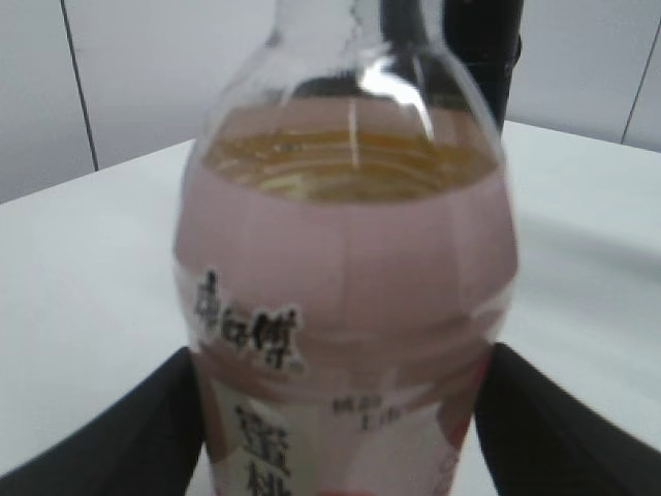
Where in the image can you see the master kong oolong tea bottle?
(346, 269)

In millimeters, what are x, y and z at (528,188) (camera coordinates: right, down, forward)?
(181, -39, 467)

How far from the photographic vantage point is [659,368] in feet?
0.885

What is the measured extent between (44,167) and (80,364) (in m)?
0.317

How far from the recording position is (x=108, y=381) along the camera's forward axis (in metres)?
0.250

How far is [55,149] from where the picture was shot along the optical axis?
0.507m

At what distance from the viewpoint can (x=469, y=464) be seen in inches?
8.52

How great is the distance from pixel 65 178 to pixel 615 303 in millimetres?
503

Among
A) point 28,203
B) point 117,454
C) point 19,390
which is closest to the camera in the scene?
point 117,454

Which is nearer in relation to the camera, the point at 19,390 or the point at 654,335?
the point at 19,390

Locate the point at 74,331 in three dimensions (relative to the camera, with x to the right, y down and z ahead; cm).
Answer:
(-14.1, 5.5, 28.2)

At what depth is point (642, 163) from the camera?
52.4cm

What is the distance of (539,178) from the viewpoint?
0.486 metres

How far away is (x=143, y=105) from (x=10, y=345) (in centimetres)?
35.8

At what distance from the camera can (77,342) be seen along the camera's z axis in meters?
0.275

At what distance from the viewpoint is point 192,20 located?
1.895 ft

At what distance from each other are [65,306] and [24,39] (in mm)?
286

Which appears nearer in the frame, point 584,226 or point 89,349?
point 89,349
